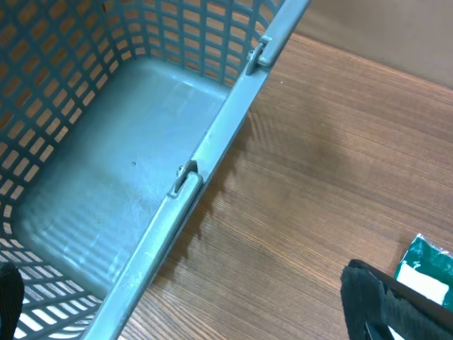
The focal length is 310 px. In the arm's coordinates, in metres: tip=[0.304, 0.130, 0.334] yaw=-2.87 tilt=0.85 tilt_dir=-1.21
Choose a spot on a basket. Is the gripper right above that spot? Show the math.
Basket: at (65, 103)
Spot straight below the gripper: (207, 292)
Offset right in the picture: about -0.200 m
Offset up in the picture: about 0.255 m
Picture right, in the arm's axes = (cos(yaw), sin(yaw)) = (cos(-2.87), sin(-2.87)) = (-0.963, -0.268)
Picture up, in the arm's axes = (-sin(yaw), cos(yaw)) = (0.268, -0.963)
Move = offset right * picture right + offset up * picture up = -0.200 * (-0.963, -0.268) + 0.255 * (0.268, -0.963) = (0.261, -0.192) m
New position = tip + move = (0.304, 0.130) + (0.261, -0.192) = (0.565, -0.062) m
Distance to move = sqrt(0.261^2 + (-0.192)^2) = 0.324 m
Lined up (within 0.02 m)? 0.324 >= 0.02, so no
